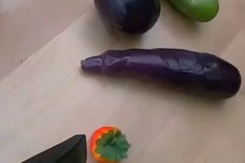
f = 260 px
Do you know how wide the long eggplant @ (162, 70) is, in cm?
roughly 3.5 cm
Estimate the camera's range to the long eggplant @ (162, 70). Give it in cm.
Maybe 24.9 cm.
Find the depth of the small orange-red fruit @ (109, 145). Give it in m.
Looks like 0.218 m.
